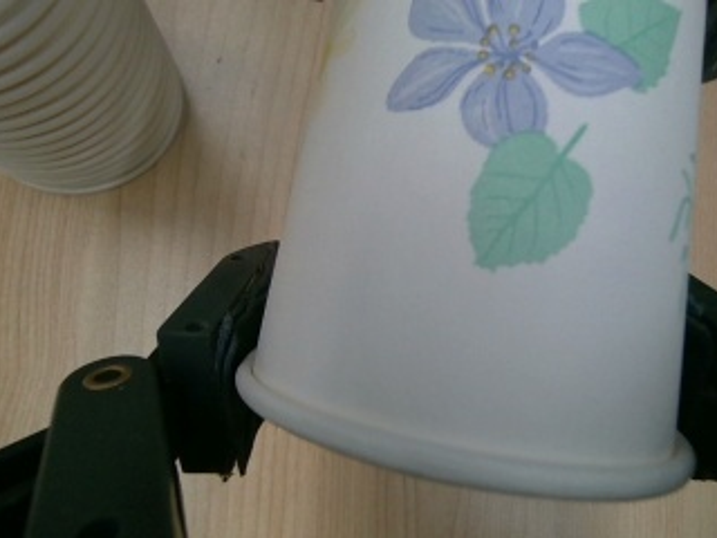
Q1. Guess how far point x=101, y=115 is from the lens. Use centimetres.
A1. 14.1 centimetres

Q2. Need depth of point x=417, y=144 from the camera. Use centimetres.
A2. 5.6 centimetres

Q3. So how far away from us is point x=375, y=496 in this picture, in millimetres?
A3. 172 millimetres

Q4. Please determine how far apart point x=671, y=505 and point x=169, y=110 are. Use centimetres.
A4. 24.0 centimetres

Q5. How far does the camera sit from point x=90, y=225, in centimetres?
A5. 17.7 centimetres

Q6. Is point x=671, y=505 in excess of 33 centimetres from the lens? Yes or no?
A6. No

